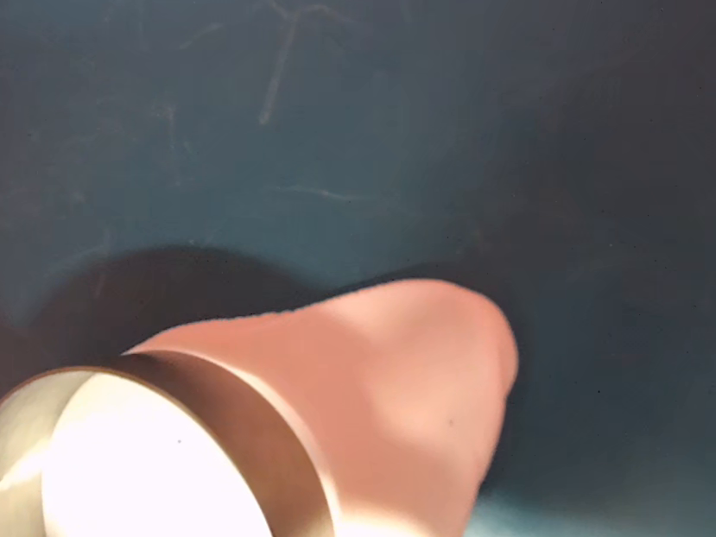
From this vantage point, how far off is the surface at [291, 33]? Approximately 12.6 centimetres.
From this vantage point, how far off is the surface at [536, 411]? Approximately 12.1 centimetres.
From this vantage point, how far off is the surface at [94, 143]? Approximately 13.5 centimetres.
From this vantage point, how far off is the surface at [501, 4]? Approximately 11.9 centimetres.
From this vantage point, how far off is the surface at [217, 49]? Approximately 12.9 centimetres.
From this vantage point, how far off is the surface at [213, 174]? Approximately 13.0 centimetres.
